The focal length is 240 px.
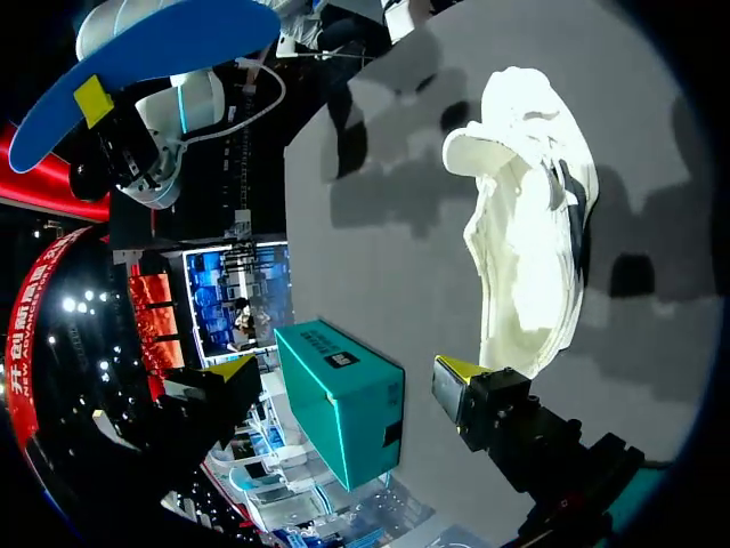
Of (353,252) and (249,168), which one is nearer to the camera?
(353,252)

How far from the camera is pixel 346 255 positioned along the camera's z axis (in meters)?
0.531

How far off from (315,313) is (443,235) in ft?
1.711

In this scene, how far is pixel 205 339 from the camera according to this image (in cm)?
532.6

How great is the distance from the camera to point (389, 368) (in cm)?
41.4

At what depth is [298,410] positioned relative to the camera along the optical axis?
67.1 centimetres

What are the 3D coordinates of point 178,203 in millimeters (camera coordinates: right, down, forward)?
(-1674, -652, 1743)

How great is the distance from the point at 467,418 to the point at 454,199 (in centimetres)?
26.9

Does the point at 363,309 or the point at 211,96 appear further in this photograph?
the point at 363,309

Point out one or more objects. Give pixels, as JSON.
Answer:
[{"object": "shoe", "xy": [526, 227]}]

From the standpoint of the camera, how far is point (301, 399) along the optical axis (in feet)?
2.252

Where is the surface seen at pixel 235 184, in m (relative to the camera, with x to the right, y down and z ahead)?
(-1.159, -0.848, 1.990)

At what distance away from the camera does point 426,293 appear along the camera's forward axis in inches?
13.62

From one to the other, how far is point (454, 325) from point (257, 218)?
7.108ft

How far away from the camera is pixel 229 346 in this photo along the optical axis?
5.626 meters

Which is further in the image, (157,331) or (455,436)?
(157,331)

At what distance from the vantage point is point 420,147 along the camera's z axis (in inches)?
12.33

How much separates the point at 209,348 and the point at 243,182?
17.122ft
